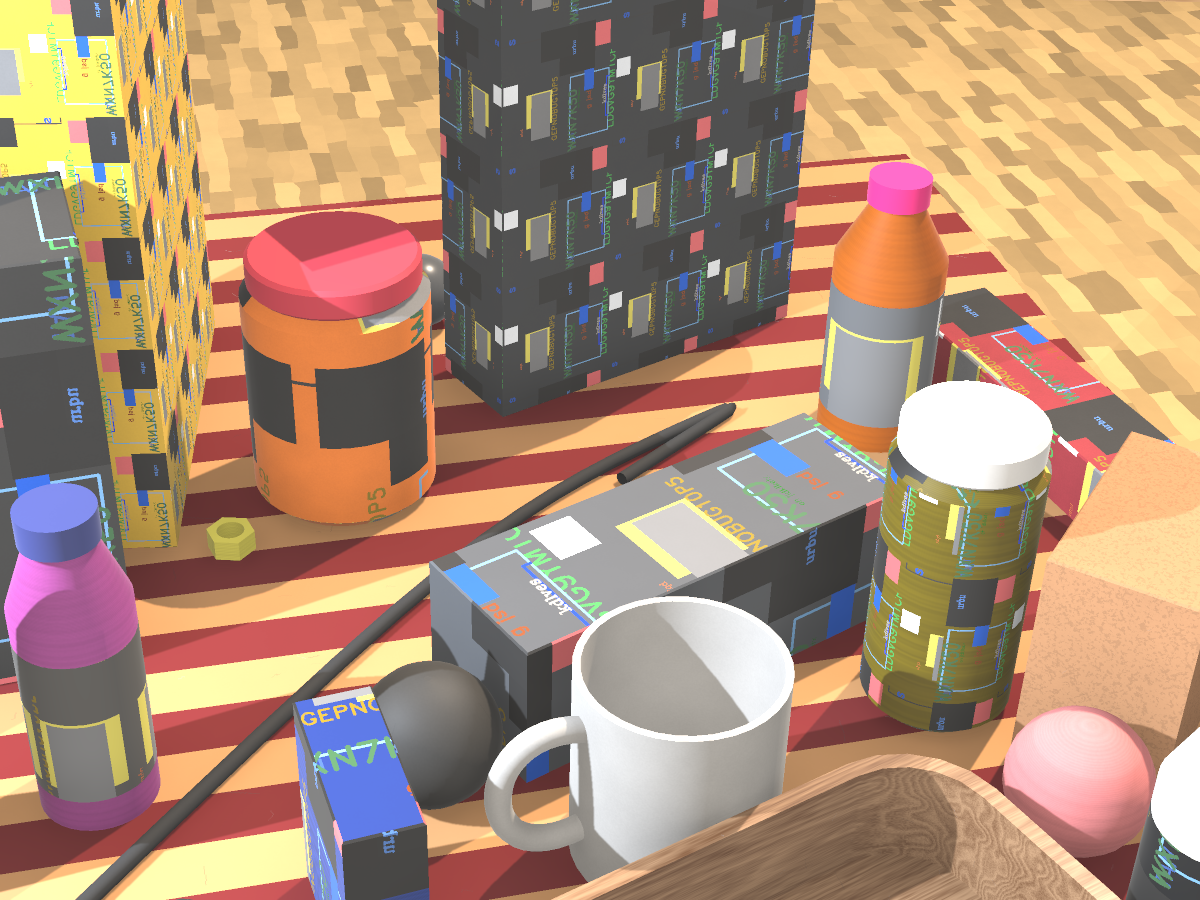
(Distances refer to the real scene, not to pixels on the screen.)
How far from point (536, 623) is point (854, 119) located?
2518 millimetres

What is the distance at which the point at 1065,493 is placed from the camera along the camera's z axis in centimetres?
91.6

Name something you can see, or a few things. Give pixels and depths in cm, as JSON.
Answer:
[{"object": "ball", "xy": [441, 729], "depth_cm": 71.2}, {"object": "mug", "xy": [648, 772], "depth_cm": 66.5}]

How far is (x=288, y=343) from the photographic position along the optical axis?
838mm

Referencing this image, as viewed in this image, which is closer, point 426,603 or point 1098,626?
point 1098,626

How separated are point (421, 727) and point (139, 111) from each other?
0.289 meters

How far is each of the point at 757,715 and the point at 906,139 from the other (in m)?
2.465

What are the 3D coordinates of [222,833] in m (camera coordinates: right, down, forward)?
(-0.144, 0.147, 0.732)

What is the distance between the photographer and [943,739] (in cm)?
78.6

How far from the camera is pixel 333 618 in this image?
2.759 ft

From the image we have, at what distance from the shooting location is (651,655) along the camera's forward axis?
732 mm

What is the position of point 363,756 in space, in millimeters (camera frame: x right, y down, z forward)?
(-80, 103, 645)

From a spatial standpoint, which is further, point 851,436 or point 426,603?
point 851,436

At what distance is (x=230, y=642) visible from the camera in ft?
2.709

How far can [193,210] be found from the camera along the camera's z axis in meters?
0.967

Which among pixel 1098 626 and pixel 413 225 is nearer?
pixel 1098 626

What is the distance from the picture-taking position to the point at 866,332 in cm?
92.4

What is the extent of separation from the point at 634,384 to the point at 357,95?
2270 mm
